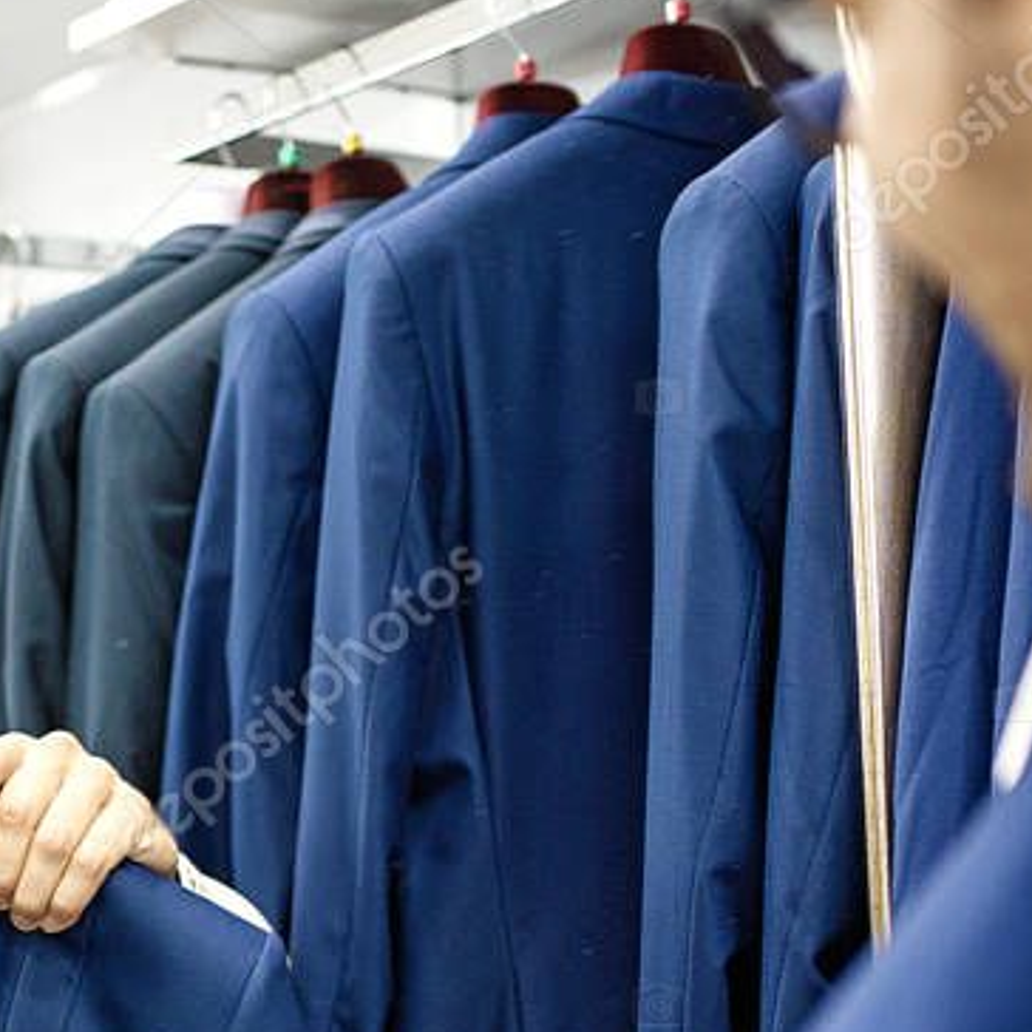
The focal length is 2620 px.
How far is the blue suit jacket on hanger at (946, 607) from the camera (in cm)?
157.2
